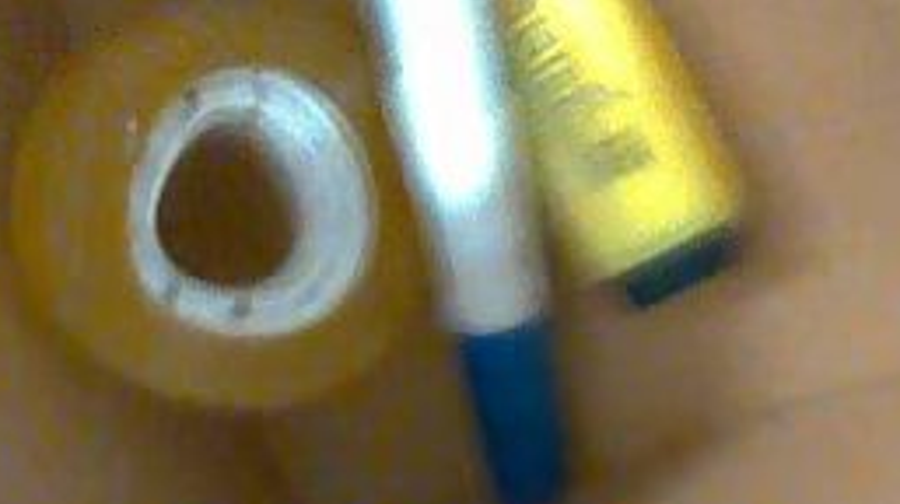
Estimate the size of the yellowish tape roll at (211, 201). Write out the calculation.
True size: about 5.5 cm
Edges: (154, 23), (262, 407)
Size in the image = sqrt((262 - 154)^2 + (407 - 23)^2) = 399 px
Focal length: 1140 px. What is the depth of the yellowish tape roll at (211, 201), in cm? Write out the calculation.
Distance = focal length * true size / size in the image = 1140 * 5.5 / 399 = 15.7 cm
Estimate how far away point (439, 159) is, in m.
0.160
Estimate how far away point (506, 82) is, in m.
0.163
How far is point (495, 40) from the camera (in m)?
0.160
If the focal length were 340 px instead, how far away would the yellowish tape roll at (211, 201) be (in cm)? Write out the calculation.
Distance = focal length * true size / size in the image = 340 * 5.5 / 399 = 4.7 cm
